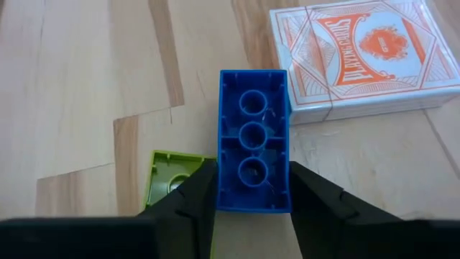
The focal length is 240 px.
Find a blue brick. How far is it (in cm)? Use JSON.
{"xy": [251, 140], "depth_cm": 10.5}
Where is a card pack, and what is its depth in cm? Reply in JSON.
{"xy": [359, 53], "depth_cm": 12.4}
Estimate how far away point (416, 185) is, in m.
0.118
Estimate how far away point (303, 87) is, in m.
0.119
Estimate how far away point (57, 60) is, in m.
0.154
